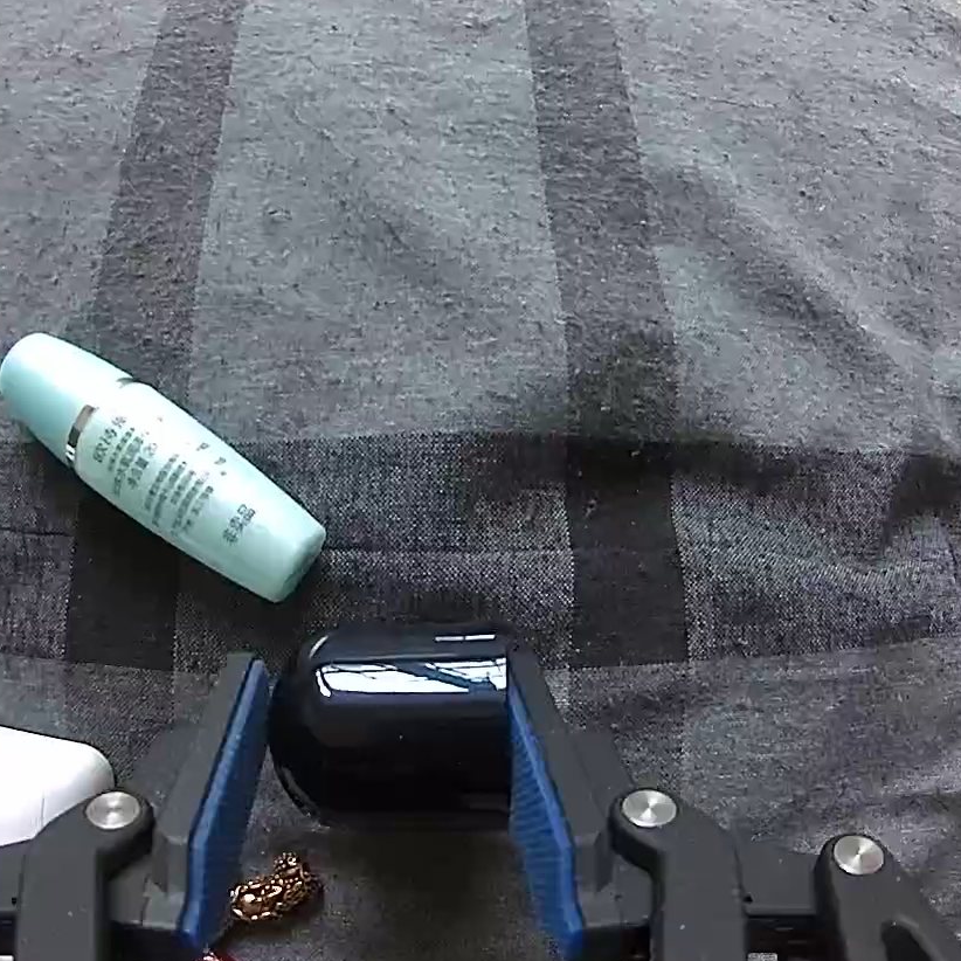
Query: In the camera view, which way is the larger white block at column 22, row 788 from the keychain: left or right?
Result: left
Query: Which way, up or down in the image, would the mint-green bottle have to slide to end up at the dark glossy jar?
Result: down
Query: With the mint-green bottle as the goal, is the required motion of the dark glossy jar to the left or to the right in the image?
Result: left
Query: To be placed on the keychain, does the dark glossy jar have to go down or up in the frame?
Result: down
Query: Considering the gripper fingers open to 60 mm, is the mint-green bottle too wide to fit between them?
Result: no
